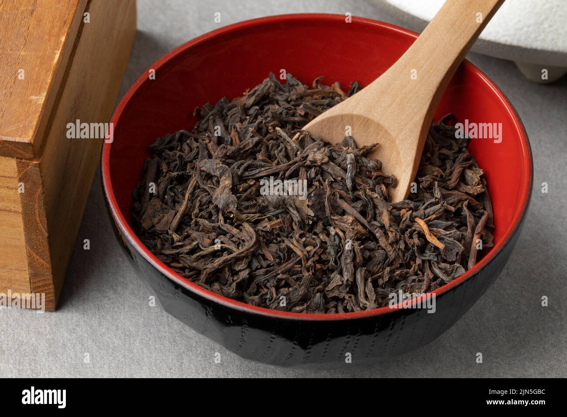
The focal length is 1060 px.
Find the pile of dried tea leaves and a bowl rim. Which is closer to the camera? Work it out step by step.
Pile of dried tea leaves: pixel (313, 227), depth ≈ 28.9 cm
Bowl rim: pixel (278, 312), depth ≈ 25.8 cm
Depths: 25.8 < 28.9
Closer: bowl rim
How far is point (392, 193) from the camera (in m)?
0.30
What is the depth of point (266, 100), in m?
0.32
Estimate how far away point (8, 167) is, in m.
0.28
